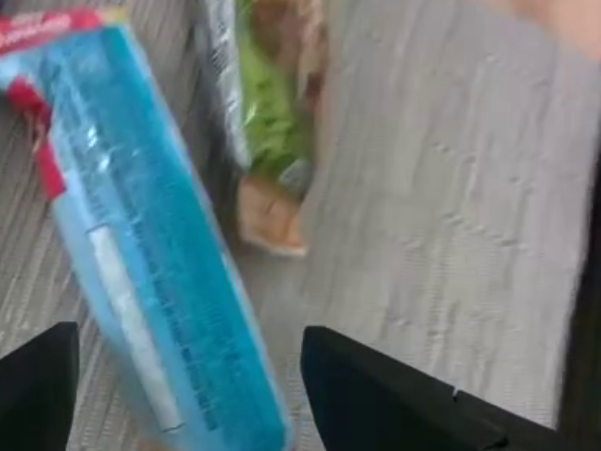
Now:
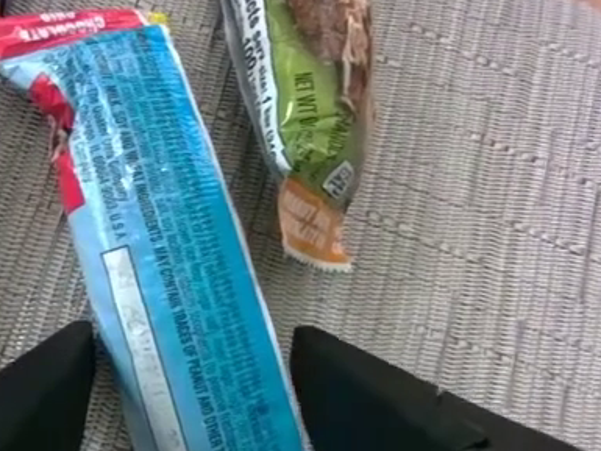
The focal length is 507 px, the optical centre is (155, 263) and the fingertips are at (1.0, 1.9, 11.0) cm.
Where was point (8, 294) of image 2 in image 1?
out of view
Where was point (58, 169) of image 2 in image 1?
[39, 160]
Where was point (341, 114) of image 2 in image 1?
[294, 119]
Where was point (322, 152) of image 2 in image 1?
[277, 150]
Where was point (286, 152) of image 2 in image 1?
[246, 150]
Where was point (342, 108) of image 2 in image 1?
[296, 113]
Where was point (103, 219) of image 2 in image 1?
[85, 202]
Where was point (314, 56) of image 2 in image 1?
[275, 65]
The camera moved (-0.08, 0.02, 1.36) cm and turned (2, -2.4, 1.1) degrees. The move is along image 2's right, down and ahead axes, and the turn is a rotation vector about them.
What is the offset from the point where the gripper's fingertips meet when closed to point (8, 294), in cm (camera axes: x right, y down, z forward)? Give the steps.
In image 1: out of view, so can't triangulate
Estimated depth ≈ 10.8 cm
Right of the camera = (x − centre x) × depth / focal length = (8 − 155) × 10.8 / 507 = -3.1 cm
Down from the camera = (y − centre y) × depth / focal length = (294 − 263) × 10.8 / 507 = 0.7 cm
From the fingertips = (right, down, depth) − fingertips = (-3.1, 0.7, 10.8) − (1.0, 1.9, 11.0) = (-4.1, -1.2, -0.2) cm
Would closing now pinch that exact spot? maybe
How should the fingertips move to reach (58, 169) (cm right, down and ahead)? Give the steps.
In image 1: (39, 160)
Lens distortion: small
Without the rotation = (39, 160) rotated by (-2, 2.4, -1.1) degrees = (60, 181)
Parallax in y = 181 − 169 = 12 px
Pixels from centre = 181 − 263 = -82 px
Depth = (focal length × move down − pixels from centre × move ahead) / parallax = (507 × 0.02 − (-82) × 1.36) / 12 = (10.14 − (-111.52)) / 12 = 121.66 / 12 = 10.1 cm
Right of the camera = (x − centre x) × depth / focal length = (58 − 155) × 10.1 / 507 = -1.9 cm
Down from the camera = (y − centre y) × depth / focal length = (169 − 263) × 10.1 / 507 = -1.9 cm
From the fingertips = (right, down, depth) − fingertips = (-1.9, -1.9, 10.1) − (1.0, 1.9, 11.0) = (-2.9, -3.8, -0.9) cm
Would closing now pinch that exact spot? no
